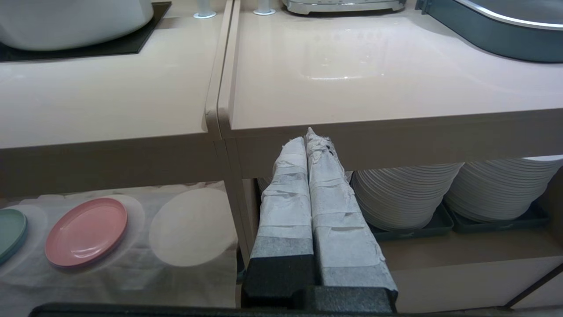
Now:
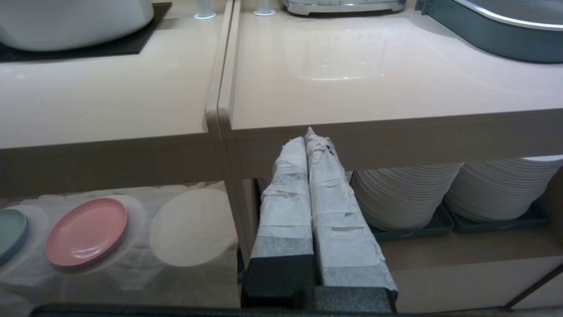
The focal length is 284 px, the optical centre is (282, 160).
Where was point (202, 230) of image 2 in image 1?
[202, 230]
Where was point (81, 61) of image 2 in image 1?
[80, 61]
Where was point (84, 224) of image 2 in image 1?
[83, 224]
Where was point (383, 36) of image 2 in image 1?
[383, 36]
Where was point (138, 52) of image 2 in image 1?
[137, 51]
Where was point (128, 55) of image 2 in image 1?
[128, 55]
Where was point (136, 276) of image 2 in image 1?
[136, 276]
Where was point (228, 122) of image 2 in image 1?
[228, 122]
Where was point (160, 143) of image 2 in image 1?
[159, 143]
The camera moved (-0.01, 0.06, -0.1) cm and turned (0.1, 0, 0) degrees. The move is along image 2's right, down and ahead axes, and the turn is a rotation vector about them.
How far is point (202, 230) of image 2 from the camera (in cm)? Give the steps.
In image 1: (202, 230)
Lens distortion: small
Corrected for the turn = (202, 230) rotated by (-0.1, 0, 0) degrees = (202, 231)
Shift in y = 231 - 230 = 1 px, too small to triangulate
Depth by eye ≈ 72.8 cm
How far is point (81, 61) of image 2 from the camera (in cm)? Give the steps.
In image 1: (80, 61)
Lens distortion: small
Corrected for the turn = (80, 61) rotated by (-0.1, 0, 0) degrees = (80, 62)
Shift in x = 80 - 81 = -1 px, too small to triangulate
Depth by eye ≈ 52.2 cm
